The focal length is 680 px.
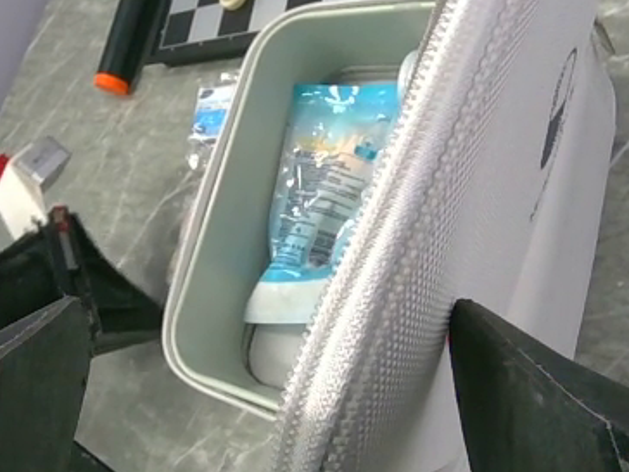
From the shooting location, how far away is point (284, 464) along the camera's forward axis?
108 millimetres

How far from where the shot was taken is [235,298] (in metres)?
0.469

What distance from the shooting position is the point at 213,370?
43.4cm

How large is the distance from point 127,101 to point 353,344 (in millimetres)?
608

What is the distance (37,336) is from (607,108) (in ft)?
1.114

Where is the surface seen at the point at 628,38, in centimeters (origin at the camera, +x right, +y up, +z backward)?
(18.7, 11.8, -40.8)

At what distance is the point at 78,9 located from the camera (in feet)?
2.521

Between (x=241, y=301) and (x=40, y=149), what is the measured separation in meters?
0.186

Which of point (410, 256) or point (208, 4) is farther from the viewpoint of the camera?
point (208, 4)

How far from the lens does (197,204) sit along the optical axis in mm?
442

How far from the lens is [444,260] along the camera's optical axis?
12.4cm

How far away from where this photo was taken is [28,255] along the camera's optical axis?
0.461m

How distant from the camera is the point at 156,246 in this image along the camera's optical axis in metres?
0.579

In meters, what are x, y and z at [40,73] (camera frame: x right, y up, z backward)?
(-0.317, 0.188, -0.772)

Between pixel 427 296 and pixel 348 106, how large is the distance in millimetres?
355

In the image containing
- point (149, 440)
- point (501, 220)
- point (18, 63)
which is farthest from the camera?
point (18, 63)

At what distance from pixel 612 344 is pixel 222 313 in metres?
0.241

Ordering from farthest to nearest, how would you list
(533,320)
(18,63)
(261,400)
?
(18,63) > (261,400) > (533,320)

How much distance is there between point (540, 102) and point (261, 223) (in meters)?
0.341

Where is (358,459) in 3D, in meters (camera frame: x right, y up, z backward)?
(0.007, -0.037, -0.113)

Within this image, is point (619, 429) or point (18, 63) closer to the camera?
point (619, 429)

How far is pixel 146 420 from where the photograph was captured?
52.9cm
